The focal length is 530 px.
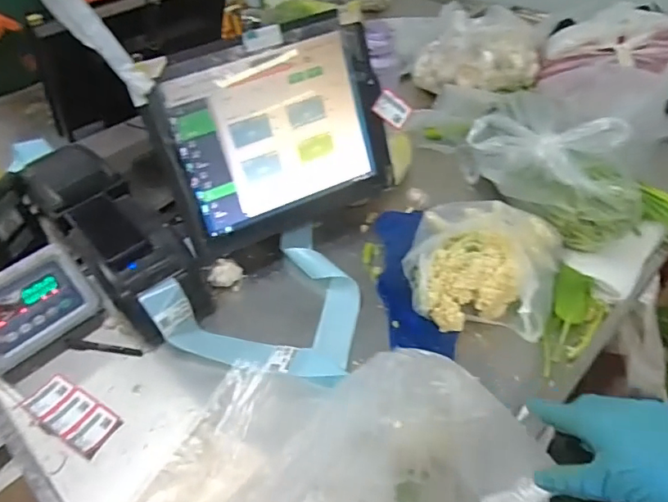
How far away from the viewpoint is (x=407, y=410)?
591 mm

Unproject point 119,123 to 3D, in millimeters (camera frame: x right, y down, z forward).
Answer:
(-507, -303, 1240)

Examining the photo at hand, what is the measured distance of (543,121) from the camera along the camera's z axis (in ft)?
3.147

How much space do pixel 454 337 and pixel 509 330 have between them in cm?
8.7

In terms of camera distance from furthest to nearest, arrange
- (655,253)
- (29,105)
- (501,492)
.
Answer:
(29,105)
(655,253)
(501,492)

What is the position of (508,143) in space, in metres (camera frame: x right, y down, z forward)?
(0.287, -0.176, 0.865)

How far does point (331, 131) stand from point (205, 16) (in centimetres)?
38.8

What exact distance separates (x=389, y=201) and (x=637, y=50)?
620mm

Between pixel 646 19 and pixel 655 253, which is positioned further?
pixel 646 19

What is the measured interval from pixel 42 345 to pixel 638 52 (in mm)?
1303

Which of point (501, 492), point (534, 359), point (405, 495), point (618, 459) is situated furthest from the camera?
point (534, 359)

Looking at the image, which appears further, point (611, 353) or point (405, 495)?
point (611, 353)

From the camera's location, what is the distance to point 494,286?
2.790 feet

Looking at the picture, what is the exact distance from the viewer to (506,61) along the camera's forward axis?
1254 mm

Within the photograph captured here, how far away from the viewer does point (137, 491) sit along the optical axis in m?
0.710

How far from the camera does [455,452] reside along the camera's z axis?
0.593 m

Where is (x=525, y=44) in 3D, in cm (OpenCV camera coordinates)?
(46.2, -49.7, 126.9)

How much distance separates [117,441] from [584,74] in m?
1.168

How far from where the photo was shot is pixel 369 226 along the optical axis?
1061 millimetres

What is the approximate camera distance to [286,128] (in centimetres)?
93.4

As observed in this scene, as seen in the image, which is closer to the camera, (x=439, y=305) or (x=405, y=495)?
(x=405, y=495)

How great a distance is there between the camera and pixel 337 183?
1004 millimetres

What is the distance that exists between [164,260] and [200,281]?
82mm
